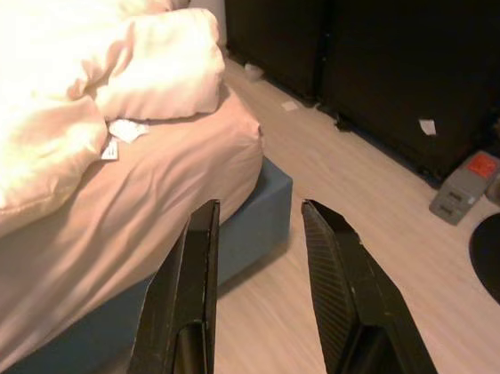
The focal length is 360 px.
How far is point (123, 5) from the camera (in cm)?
61.5
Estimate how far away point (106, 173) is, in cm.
43.1
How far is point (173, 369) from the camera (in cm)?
6.2
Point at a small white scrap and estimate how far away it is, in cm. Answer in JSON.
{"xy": [125, 130], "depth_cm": 47.2}
